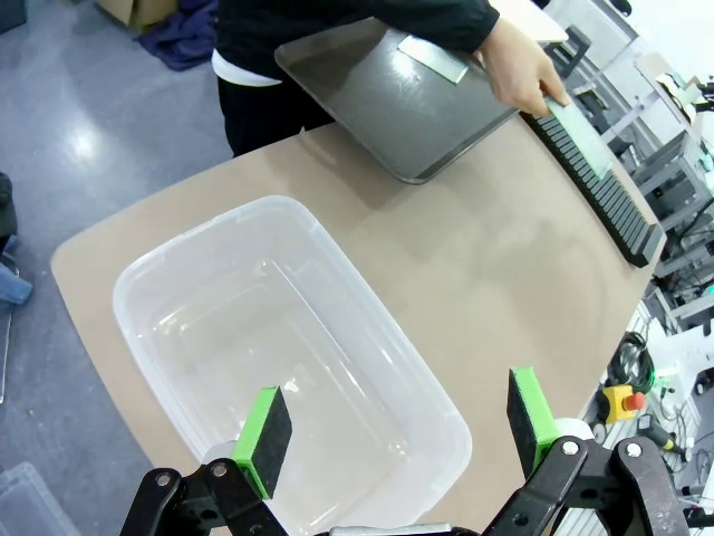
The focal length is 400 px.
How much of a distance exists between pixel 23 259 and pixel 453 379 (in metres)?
1.513

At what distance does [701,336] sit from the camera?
0.716 meters

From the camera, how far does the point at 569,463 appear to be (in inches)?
3.11

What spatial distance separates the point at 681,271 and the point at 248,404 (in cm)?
302.4

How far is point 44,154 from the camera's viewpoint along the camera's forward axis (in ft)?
4.300

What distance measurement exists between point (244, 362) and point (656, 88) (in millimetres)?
2426

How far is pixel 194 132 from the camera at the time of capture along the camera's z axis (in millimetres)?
1607

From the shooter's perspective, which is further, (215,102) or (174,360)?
(215,102)

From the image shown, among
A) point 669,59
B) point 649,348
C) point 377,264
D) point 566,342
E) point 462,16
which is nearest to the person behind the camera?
point 462,16

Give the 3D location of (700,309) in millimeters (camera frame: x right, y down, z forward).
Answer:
(2440, 255, 2140)

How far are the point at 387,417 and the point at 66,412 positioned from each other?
3.804 ft

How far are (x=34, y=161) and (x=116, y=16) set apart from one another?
1.054m

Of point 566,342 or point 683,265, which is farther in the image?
point 683,265

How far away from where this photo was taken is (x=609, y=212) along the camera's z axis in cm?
76.0

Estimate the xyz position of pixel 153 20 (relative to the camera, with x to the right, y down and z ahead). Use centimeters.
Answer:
(-109.3, -135.4, 167.2)

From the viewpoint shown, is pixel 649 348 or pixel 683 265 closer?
pixel 649 348

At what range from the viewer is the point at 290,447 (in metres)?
0.400

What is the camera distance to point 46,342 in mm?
1069

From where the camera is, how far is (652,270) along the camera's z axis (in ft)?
2.626

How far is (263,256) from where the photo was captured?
47.0 cm

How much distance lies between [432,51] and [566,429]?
0.713 m

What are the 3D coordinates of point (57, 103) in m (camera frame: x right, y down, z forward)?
(-1.420, -0.807, 1.417)

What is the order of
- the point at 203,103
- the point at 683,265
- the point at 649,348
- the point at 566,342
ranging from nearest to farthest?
1. the point at 566,342
2. the point at 649,348
3. the point at 203,103
4. the point at 683,265
